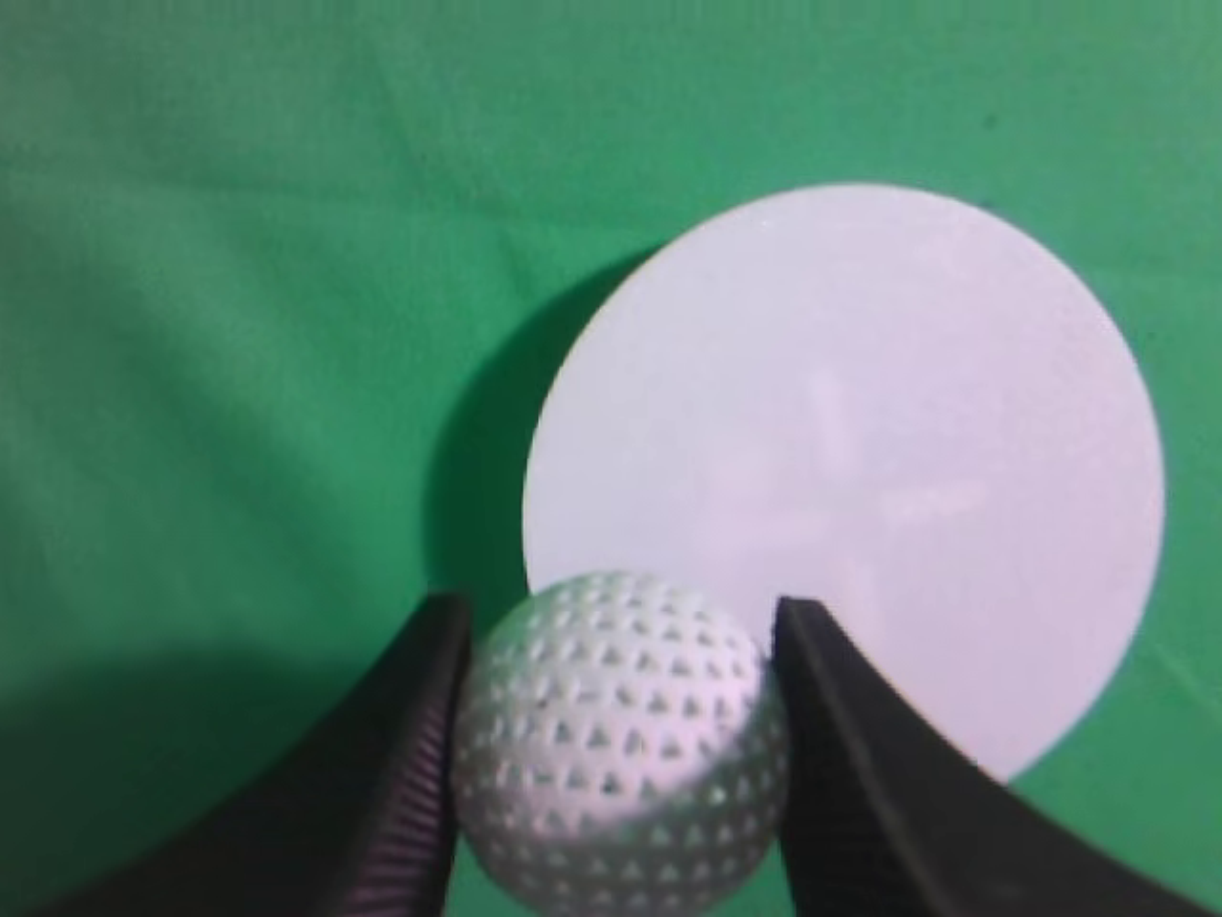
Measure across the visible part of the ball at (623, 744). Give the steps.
True size ~ 3.4 cm
Edge pixels: (457, 744), (785, 744)
Size in the image = 785 - 457 = 328 px
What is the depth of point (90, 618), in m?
0.206
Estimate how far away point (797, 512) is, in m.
0.179
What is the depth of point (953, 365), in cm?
17.6
